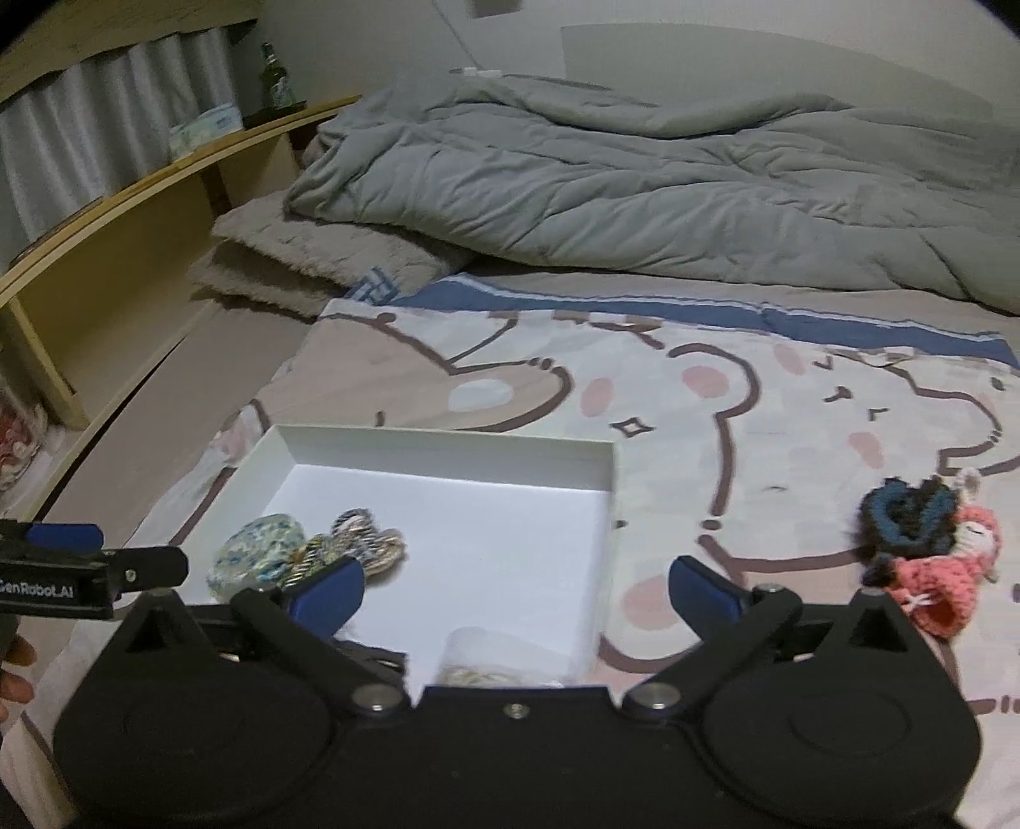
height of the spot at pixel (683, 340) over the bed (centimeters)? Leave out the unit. 0.0
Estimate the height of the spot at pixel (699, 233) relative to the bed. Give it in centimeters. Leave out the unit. 3.3
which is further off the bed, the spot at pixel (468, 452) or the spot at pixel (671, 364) spot at pixel (468, 452)
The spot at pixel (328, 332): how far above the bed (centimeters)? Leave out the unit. 2.4
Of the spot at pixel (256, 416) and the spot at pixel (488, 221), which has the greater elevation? spot at pixel (488, 221)
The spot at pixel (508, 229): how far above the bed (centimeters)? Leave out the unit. 4.7
